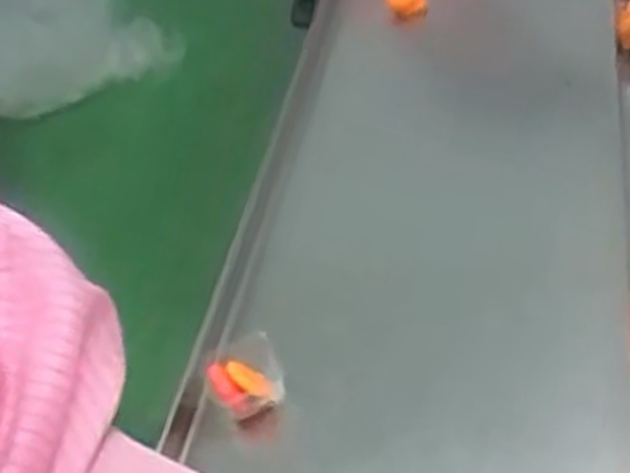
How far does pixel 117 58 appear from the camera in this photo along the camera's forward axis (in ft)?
7.190

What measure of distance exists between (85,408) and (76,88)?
6.331 ft

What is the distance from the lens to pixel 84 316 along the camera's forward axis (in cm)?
38.4

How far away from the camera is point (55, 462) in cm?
36.3

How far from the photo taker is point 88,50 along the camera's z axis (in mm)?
2203

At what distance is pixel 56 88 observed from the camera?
2250 millimetres

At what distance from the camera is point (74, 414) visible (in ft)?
1.229

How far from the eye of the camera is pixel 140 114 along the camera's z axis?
214.2cm

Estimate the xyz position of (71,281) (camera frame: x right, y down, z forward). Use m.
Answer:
(-0.085, 0.015, 0.385)

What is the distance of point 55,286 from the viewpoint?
1.261 feet

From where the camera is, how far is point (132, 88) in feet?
7.126

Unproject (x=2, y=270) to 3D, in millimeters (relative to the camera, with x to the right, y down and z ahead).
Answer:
(-109, 11, 387)

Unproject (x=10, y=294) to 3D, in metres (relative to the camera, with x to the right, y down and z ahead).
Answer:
(-0.105, 0.019, 0.384)
